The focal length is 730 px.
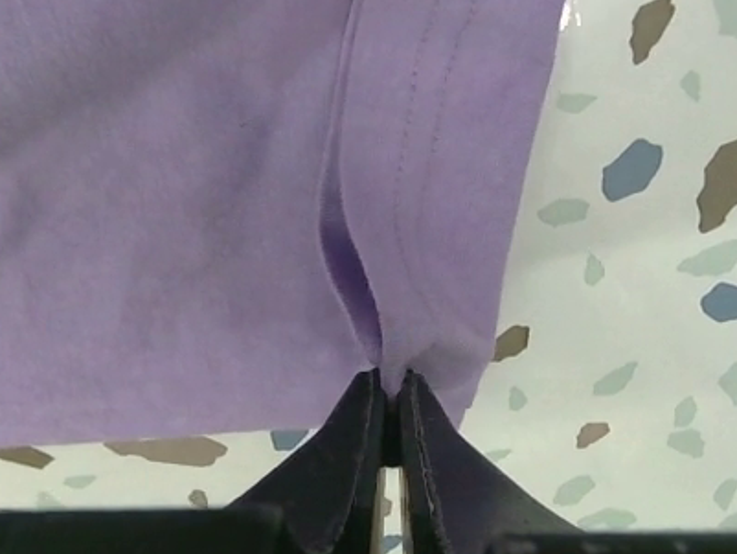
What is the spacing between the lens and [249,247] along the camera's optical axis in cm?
16.4

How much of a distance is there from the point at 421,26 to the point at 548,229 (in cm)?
5.7

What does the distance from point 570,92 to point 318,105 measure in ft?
0.174

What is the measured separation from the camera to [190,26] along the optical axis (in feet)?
0.455

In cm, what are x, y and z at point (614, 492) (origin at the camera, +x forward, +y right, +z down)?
(22.0, 7.7, 6.7)

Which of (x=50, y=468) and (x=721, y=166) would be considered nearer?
(x=721, y=166)

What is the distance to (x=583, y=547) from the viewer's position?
1.27 inches

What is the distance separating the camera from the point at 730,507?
229mm

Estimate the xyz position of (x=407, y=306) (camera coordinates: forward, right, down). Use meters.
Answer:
(0.160, 0.009, 0.007)

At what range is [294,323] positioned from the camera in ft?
0.570

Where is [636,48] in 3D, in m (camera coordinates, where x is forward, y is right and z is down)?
(0.148, 0.056, -0.047)

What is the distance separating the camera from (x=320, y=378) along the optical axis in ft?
0.598

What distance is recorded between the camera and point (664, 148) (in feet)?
0.527

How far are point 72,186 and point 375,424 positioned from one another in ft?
0.283

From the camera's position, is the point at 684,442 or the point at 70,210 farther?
the point at 684,442

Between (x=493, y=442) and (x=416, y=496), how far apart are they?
126 mm

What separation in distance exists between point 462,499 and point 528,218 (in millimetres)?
98

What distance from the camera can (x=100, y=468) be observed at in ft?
0.646

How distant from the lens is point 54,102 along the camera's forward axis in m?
0.143

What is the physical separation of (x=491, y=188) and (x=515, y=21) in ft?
0.112

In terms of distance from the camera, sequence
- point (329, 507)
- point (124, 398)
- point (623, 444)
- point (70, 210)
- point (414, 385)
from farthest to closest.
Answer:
point (623, 444), point (124, 398), point (70, 210), point (414, 385), point (329, 507)

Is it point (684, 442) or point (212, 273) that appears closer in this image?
point (212, 273)

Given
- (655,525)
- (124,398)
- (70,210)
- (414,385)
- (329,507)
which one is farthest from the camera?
(124,398)
